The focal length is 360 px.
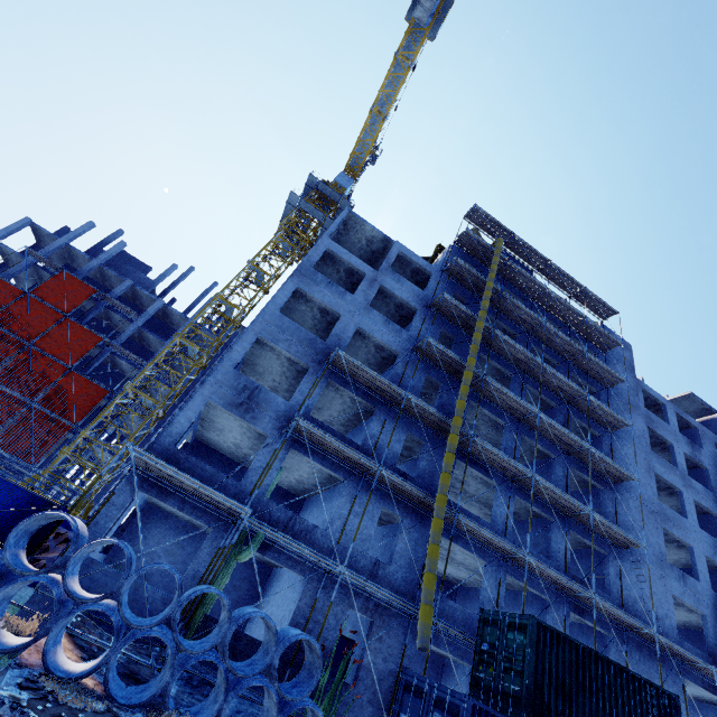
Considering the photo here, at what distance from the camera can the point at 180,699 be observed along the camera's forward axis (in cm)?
848

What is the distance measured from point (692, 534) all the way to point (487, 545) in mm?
18724

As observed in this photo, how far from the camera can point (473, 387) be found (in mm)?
21359

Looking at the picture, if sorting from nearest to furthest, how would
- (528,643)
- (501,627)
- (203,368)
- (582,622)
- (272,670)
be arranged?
(272,670) → (528,643) → (501,627) → (582,622) → (203,368)

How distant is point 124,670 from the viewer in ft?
27.5

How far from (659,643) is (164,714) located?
2328cm

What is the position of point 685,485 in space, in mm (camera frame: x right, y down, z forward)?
(24439, 9516, 26828)

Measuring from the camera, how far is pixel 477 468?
758 inches

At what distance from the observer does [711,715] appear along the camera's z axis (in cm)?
2219

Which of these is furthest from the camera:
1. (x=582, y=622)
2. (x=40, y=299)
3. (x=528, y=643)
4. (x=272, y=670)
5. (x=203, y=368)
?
(x=40, y=299)

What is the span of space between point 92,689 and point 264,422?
9406 mm

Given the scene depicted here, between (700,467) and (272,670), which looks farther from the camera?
(700,467)

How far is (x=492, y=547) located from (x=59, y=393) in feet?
118

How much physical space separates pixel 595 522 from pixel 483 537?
802 cm

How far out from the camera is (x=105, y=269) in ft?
133

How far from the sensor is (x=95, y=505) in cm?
3372

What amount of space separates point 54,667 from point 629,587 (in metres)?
25.6

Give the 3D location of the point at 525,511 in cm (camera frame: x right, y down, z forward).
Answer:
(1002, 915, 2145)

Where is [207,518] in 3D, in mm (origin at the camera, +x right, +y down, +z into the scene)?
(-5471, 5796, 13016)

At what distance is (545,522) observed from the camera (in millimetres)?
20938

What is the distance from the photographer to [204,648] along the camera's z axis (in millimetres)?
7891

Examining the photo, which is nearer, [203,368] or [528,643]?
[528,643]

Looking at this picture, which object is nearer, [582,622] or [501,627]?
[501,627]
